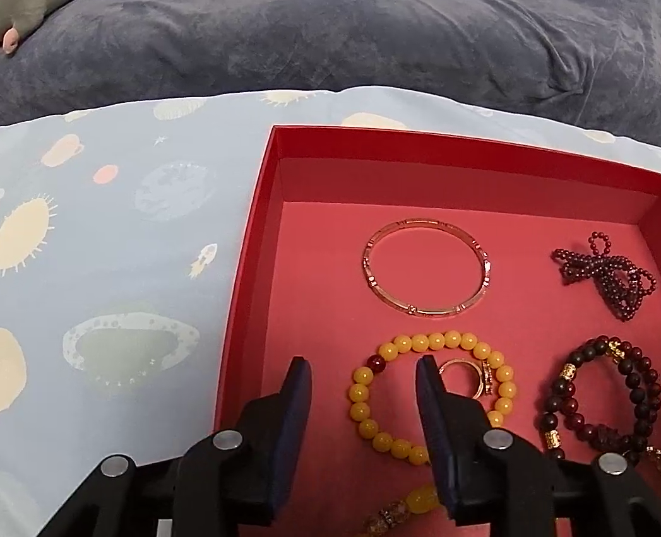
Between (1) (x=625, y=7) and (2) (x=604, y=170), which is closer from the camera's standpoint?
(2) (x=604, y=170)

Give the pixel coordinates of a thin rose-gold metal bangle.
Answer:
(427, 265)

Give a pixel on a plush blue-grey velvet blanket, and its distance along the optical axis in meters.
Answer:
(362, 0), 0.560 meters

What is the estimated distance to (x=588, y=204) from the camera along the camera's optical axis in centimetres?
19.2

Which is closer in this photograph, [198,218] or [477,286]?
[477,286]

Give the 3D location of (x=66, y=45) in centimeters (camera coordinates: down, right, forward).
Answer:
(-43.7, -53.9, 54.5)

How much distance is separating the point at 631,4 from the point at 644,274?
1.03m

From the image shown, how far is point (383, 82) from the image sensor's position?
2.066 feet

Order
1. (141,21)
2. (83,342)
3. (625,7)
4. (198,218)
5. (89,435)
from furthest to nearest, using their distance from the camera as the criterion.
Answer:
(625,7) > (141,21) > (198,218) > (83,342) > (89,435)

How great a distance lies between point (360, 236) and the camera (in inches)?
7.54

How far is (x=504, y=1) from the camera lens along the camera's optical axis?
587 millimetres

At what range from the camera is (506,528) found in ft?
0.16

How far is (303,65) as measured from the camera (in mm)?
604

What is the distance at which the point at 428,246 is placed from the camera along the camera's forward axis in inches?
7.47

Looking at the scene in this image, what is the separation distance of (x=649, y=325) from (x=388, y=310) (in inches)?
6.05

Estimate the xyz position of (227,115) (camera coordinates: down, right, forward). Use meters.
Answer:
(-0.108, -0.075, 0.256)

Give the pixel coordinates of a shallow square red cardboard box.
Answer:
(261,259)

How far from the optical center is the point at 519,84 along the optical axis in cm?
61.7

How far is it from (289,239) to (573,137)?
0.24 meters

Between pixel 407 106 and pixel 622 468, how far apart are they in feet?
0.86
